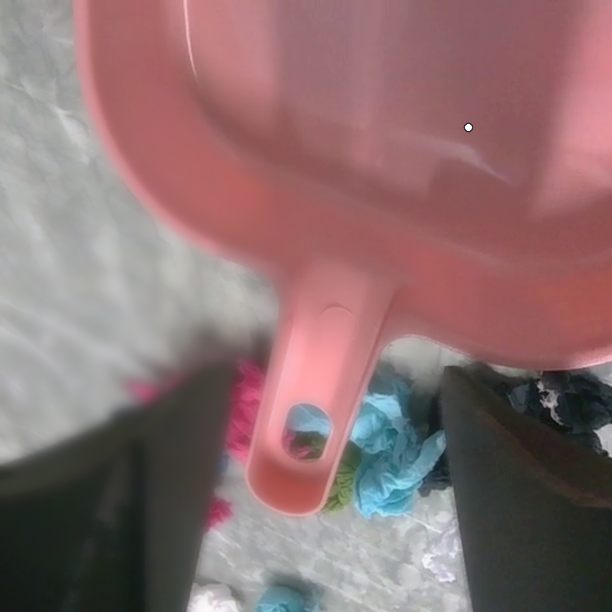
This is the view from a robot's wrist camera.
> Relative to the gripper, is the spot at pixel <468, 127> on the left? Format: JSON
{"estimate": false}
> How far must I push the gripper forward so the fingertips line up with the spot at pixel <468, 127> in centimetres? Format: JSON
{"estimate_cm": 3.5}
